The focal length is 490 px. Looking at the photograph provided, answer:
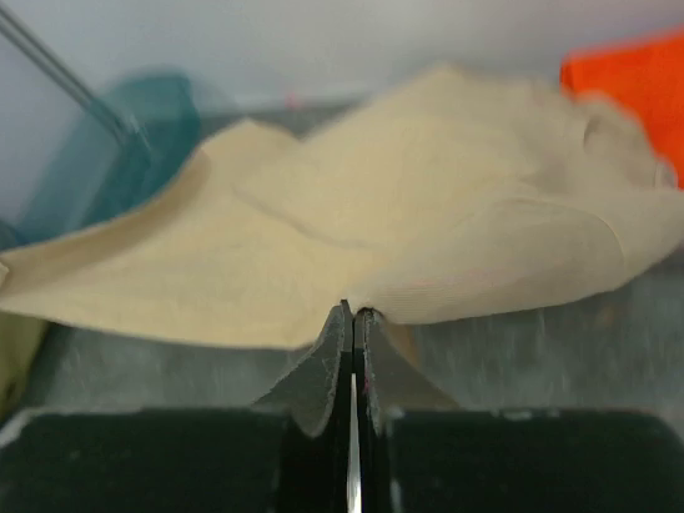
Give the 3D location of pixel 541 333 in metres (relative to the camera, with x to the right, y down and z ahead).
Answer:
(0.207, 0.081, 0.500)

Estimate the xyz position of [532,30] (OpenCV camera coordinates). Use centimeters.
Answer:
(24.0, -28.5, 59.7)

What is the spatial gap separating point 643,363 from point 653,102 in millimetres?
271

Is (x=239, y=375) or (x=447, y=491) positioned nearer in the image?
(x=447, y=491)

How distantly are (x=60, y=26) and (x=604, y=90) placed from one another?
83.0 centimetres

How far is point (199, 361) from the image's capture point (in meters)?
0.64

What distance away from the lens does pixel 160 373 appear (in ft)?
2.13

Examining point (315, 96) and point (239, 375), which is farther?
point (315, 96)

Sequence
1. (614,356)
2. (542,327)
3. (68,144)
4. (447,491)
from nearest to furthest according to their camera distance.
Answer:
(447,491)
(614,356)
(542,327)
(68,144)

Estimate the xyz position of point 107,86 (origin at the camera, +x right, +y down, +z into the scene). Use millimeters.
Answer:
(-439, -319, 923)

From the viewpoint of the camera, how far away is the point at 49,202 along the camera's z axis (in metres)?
0.88

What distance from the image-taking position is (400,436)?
39 mm

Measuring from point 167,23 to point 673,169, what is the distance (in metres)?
0.71

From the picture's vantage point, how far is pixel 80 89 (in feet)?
3.04

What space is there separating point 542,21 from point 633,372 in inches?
16.65

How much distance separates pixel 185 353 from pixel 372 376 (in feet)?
2.00

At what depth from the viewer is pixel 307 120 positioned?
0.78 metres

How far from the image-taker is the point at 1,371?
664 mm

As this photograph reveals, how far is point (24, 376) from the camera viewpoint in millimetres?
707

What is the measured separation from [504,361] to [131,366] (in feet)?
1.60

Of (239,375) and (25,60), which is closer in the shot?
(239,375)

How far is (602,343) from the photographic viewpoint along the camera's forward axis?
47.4cm

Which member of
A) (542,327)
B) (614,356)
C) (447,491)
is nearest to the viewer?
(447,491)
